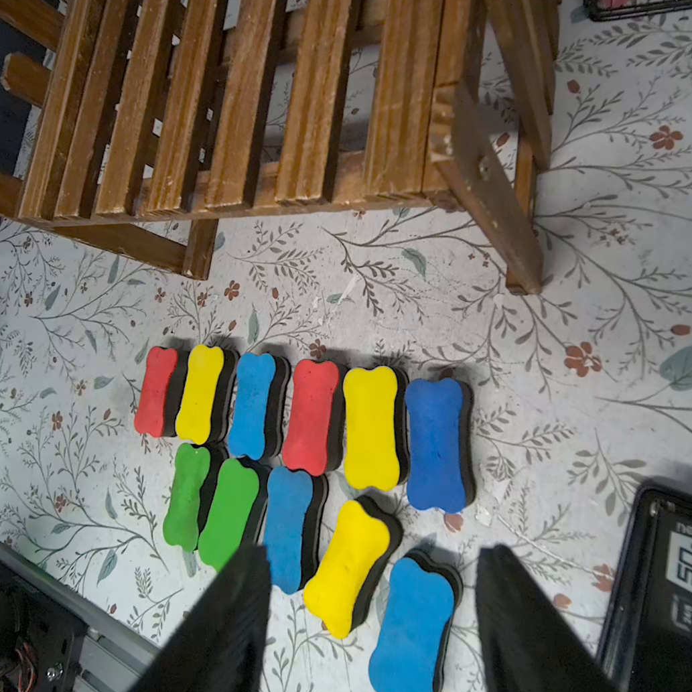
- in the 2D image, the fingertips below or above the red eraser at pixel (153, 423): Below
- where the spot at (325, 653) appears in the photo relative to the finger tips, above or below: Below
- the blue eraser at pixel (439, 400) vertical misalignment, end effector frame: Down: 7.8 cm
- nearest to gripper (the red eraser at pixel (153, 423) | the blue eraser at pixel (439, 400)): The blue eraser
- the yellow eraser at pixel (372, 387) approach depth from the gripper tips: 18.1 cm
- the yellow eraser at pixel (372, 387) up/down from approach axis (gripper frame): Down: 8.5 cm
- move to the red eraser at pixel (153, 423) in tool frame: Left: 19.2 cm, down: 16.3 cm and forward: 23.9 cm
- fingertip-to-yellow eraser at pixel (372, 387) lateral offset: Left: 0.5 cm
